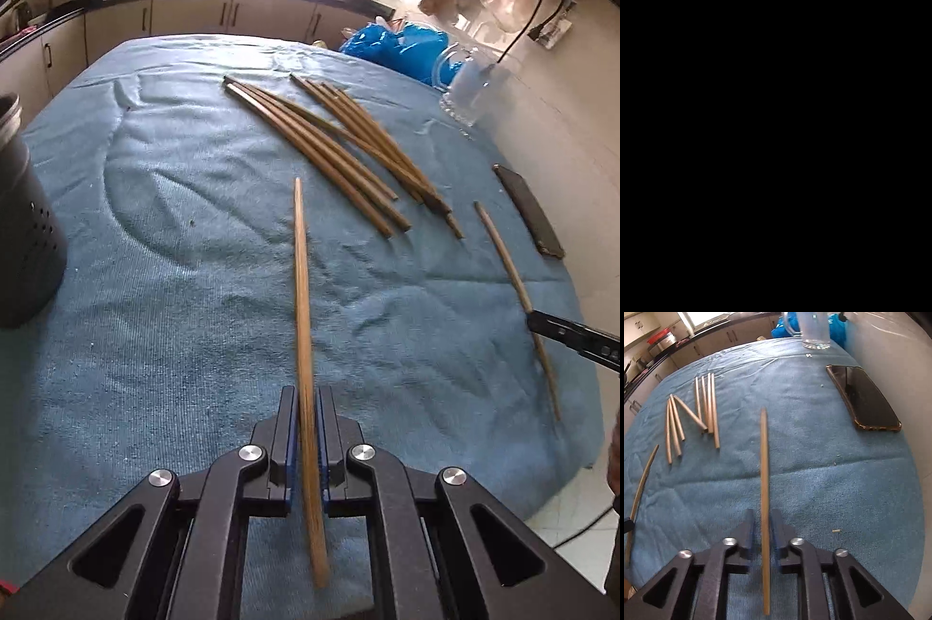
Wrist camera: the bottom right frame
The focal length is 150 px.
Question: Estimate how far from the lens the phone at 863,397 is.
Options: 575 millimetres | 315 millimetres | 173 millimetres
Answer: 173 millimetres

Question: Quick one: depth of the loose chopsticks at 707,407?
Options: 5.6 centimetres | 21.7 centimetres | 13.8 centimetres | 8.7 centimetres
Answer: 21.7 centimetres

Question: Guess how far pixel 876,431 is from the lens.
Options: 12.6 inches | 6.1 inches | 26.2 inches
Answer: 6.1 inches

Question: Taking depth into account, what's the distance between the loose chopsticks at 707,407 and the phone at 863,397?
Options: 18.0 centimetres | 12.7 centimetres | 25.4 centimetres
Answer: 25.4 centimetres

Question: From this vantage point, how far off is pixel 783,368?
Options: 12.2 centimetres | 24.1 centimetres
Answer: 24.1 centimetres

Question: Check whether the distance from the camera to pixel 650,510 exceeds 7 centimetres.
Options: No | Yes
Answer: Yes

